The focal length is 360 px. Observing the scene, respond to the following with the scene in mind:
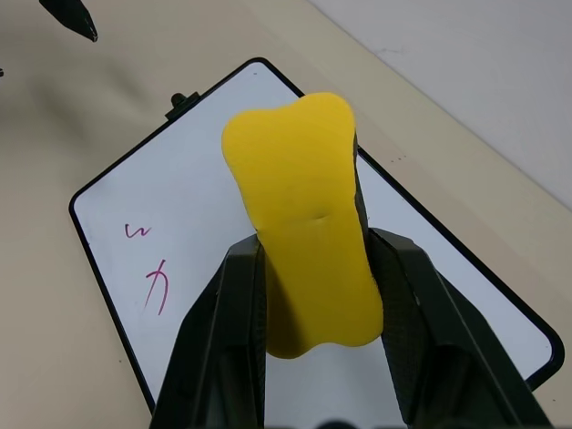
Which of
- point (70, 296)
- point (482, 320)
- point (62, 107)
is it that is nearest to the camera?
point (482, 320)

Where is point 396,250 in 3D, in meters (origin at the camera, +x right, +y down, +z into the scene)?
(0.024, 0.008, 0.079)

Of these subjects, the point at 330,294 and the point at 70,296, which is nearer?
the point at 330,294

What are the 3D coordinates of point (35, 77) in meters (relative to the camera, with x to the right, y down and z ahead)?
(-0.245, -0.134, 0.345)

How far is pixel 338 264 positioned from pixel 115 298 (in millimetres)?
207

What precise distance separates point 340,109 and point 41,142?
1.059 ft

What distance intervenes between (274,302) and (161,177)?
20.8cm

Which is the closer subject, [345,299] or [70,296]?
[345,299]

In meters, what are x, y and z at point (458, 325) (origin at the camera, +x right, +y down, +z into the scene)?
(0.031, 0.020, 0.064)

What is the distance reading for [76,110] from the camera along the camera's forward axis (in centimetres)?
33.4

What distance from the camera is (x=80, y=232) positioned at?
266mm

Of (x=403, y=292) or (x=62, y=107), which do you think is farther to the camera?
(x=62, y=107)

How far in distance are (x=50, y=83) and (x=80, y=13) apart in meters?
0.139

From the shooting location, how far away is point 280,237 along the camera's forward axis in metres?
0.087

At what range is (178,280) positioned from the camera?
0.237 m

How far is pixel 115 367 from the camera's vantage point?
0.222 meters

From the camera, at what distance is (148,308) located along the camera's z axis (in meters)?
0.234

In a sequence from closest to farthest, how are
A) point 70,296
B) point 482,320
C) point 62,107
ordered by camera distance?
point 482,320, point 70,296, point 62,107

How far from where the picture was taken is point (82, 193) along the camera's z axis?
0.279 metres

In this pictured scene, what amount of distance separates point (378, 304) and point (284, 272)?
0.023 metres

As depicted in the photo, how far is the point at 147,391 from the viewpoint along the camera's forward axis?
0.215 metres

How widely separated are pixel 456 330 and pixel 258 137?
60 mm

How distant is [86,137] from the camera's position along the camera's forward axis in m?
0.323
